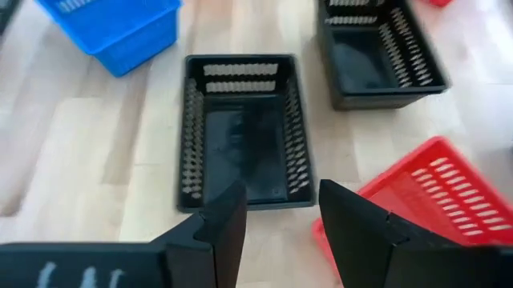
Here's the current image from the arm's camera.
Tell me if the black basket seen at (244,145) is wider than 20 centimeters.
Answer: no
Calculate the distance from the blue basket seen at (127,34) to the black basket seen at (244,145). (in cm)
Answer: 16.1 centimeters or so.
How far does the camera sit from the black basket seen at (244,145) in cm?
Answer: About 27.4 centimeters.
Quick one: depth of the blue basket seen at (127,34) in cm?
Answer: It's about 25.6 centimeters away.
